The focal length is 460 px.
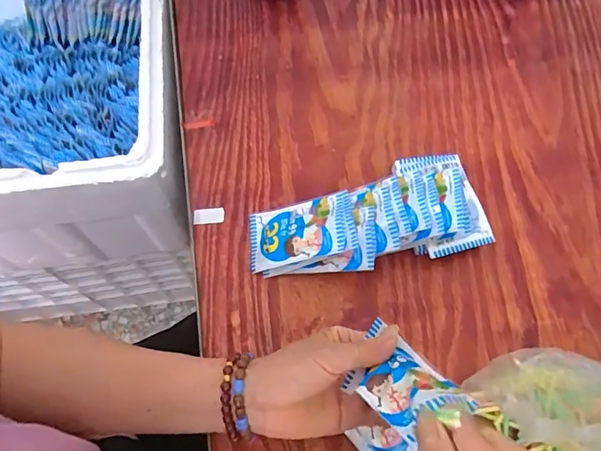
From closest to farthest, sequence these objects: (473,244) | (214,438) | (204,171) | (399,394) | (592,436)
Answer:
(399,394) < (592,436) < (214,438) < (473,244) < (204,171)

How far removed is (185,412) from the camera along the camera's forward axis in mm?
343

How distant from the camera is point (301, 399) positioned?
334mm

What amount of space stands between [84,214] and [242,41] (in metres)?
0.291

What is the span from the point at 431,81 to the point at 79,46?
536mm

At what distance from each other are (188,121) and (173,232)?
0.537 feet

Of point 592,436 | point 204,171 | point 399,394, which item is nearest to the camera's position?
point 399,394

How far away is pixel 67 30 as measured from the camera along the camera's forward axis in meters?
0.694

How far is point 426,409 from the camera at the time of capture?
0.263 m

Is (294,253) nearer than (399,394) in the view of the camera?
No

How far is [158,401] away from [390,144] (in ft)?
1.173

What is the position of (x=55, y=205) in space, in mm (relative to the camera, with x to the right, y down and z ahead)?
(-277, -22, 517)

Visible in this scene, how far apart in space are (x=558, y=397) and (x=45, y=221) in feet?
1.864

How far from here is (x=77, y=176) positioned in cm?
48.3

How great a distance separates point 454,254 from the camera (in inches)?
18.27

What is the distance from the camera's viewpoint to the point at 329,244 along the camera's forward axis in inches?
17.01

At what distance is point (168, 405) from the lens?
0.342 metres

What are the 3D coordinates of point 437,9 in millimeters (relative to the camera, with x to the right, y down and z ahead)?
(181, -283, 606)

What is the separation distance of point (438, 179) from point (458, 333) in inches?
5.93

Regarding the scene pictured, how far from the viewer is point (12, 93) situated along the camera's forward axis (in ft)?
2.237

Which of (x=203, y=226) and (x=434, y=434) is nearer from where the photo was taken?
(x=434, y=434)

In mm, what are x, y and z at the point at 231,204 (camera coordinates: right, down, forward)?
(-76, -23, 499)
